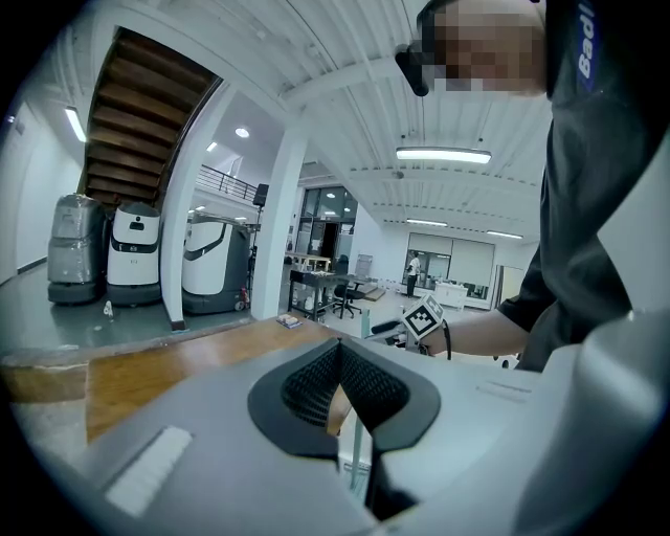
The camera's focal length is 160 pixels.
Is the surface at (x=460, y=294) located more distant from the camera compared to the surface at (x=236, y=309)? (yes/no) yes
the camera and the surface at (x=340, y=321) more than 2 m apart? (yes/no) yes
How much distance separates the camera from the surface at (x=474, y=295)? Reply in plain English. Its depth is about 4.53 m.
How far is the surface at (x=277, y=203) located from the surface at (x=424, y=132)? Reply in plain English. My estimate is 2.04 m.
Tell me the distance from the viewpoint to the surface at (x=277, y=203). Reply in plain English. The depth is 1.54 m.
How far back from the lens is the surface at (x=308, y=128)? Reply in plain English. Somewhere near 1.64 m.
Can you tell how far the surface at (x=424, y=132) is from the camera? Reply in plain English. 1.54 m from the camera.
